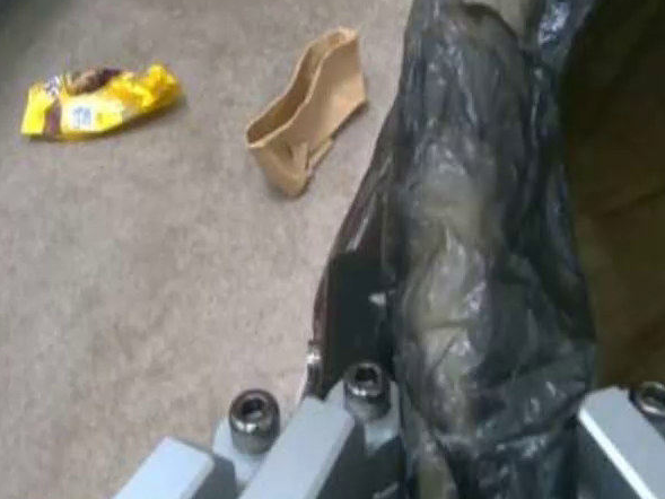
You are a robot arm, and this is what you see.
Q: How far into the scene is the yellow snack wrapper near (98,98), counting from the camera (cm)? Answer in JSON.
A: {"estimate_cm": 67.0}
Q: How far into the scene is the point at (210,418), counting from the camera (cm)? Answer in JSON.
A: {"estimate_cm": 46.7}
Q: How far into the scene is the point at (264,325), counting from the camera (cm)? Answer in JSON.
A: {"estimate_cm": 51.7}
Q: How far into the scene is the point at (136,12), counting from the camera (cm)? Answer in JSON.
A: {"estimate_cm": 83.6}
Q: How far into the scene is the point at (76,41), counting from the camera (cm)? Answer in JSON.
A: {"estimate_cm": 80.1}
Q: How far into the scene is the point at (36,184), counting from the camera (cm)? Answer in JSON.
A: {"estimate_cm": 63.6}
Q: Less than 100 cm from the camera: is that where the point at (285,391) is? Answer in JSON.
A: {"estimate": true}
